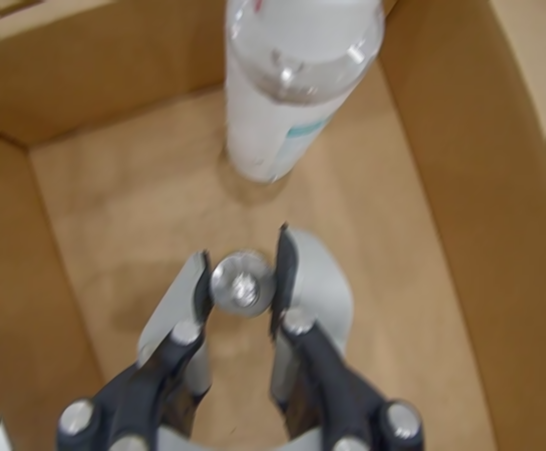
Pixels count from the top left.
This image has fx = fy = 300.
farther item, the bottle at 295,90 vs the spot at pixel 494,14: The spot at pixel 494,14
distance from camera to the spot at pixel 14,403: 3.5 inches
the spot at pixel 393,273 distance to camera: 6.8 inches
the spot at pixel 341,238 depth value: 6.7 inches
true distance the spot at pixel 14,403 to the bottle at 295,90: 5.3 inches
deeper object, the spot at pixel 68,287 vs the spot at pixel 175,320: The spot at pixel 68,287
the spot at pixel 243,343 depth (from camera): 6.2 inches
